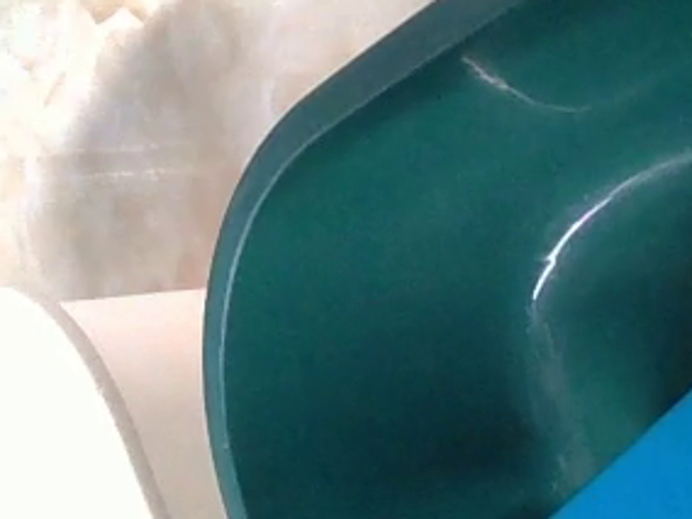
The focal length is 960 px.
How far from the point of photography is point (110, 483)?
0.182 m

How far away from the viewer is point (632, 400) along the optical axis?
0.531ft

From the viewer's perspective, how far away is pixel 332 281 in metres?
0.144

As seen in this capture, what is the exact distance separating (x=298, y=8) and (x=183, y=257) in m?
0.087

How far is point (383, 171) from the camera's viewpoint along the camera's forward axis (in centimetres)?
12.7

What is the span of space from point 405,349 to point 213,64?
0.400 feet

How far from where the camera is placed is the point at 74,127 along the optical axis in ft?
1.047

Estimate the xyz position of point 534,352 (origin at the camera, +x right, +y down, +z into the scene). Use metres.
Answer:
(0.035, 0.017, 0.173)

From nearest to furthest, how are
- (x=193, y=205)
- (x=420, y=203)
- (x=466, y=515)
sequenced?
(x=420, y=203)
(x=466, y=515)
(x=193, y=205)

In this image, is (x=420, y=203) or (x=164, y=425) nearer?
(x=420, y=203)

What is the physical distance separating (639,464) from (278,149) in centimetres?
6.5

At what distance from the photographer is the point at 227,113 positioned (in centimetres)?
25.2

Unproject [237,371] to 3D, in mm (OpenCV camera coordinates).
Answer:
(-16, 17, 145)

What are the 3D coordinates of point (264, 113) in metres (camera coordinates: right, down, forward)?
(-0.019, -0.035, 0.240)

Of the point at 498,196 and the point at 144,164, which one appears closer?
the point at 498,196

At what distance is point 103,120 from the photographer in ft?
0.994

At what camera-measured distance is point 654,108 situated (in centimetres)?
12.9

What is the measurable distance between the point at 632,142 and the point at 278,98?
0.111m

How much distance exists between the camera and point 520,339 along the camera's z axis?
173 millimetres

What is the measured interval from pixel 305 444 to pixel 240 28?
0.125 m

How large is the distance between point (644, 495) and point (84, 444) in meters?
0.110

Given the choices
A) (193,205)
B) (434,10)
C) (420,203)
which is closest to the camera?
(434,10)

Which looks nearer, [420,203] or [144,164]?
[420,203]
